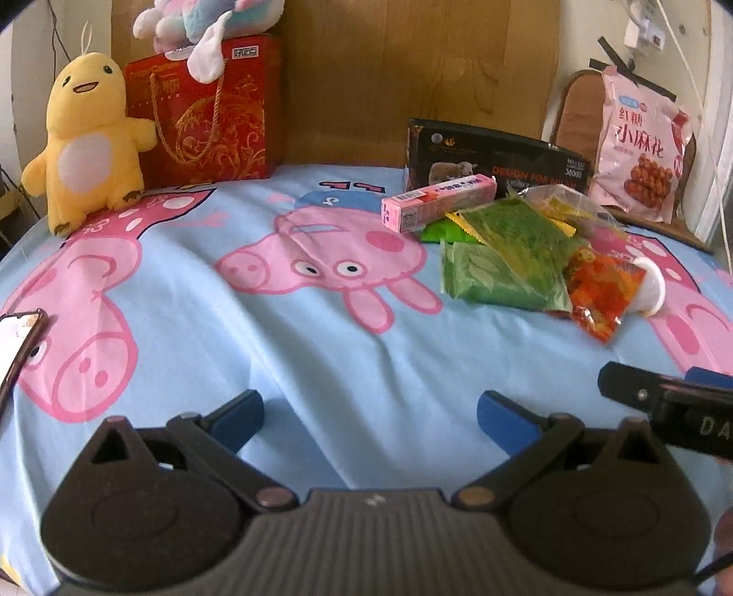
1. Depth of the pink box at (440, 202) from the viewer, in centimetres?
26.0 centimetres
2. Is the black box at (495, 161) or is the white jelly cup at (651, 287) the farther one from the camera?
The black box
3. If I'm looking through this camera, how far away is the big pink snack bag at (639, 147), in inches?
14.0 inches
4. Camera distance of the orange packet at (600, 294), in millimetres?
195 millimetres
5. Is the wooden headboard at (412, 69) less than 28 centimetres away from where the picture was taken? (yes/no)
No
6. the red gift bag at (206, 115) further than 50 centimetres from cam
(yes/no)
No
